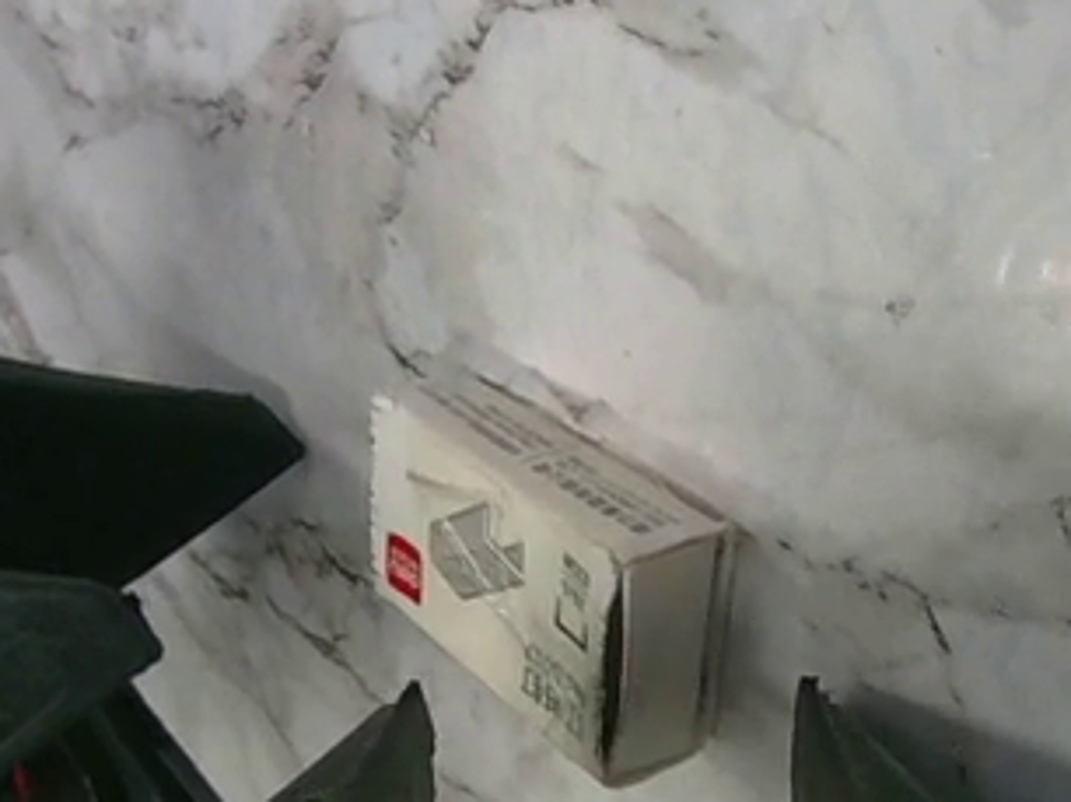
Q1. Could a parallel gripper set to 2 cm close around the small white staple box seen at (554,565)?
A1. No

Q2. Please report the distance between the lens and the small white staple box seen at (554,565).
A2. Depth: 0.156 m.

